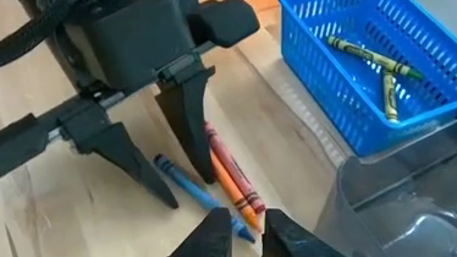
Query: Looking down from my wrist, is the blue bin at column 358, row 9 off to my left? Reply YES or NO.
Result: NO
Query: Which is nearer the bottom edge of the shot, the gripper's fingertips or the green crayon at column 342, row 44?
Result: The gripper's fingertips are closer to the bottom edge than the green crayon at column 342, row 44.
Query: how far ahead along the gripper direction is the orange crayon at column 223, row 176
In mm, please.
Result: The forward distance from the fingertips along the approach axis to the orange crayon at column 223, row 176 is 163 mm.
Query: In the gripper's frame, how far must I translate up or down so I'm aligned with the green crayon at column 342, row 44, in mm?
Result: The gripper's vertical error to the green crayon at column 342, row 44, expressed in its own frame, is 29 mm up.
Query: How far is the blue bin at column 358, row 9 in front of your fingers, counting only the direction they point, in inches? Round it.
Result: The approach depth from the fingertips to the blue bin at column 358, row 9 is about 12 in.
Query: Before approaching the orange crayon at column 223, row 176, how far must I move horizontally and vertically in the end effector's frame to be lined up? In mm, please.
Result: The in-plane displacement from the gripper axis to the orange crayon at column 223, row 176 amounts to 6 mm to the left and 52 mm down.
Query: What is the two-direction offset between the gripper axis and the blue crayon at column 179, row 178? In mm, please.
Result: To line the gripper up with the blue crayon at column 179, row 178 in its own frame, it should move 37 mm to the left and 53 mm down.
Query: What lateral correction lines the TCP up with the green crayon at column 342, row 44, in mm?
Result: The TCP must translate sideways to align with the green crayon at column 342, row 44, by 105 mm to the right.
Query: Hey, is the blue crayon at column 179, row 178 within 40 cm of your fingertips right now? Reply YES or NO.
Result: YES
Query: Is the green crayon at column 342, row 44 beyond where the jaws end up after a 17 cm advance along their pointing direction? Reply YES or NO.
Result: YES
